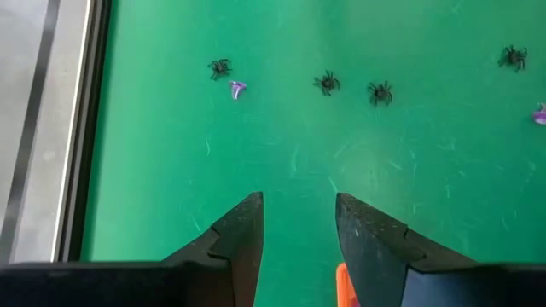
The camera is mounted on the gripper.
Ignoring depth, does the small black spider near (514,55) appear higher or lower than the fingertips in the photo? In the photo, the small black spider near (514,55) appears higher than the fingertips.
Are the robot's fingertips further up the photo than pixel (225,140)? No.
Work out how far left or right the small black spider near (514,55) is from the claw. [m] Best guess: 0.272 m right.
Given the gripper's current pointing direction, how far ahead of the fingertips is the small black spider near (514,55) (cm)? 24.9 cm in the pointing direction.
